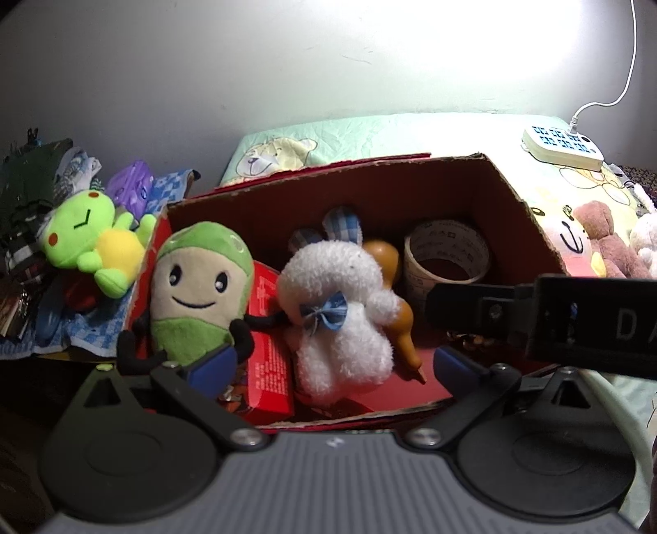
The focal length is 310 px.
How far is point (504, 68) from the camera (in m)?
0.471
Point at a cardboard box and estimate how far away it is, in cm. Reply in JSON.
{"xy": [391, 193], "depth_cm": 25.8}
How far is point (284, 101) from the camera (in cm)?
54.1
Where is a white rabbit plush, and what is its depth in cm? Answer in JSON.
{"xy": [336, 303], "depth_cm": 20.4}
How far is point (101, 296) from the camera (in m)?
0.360
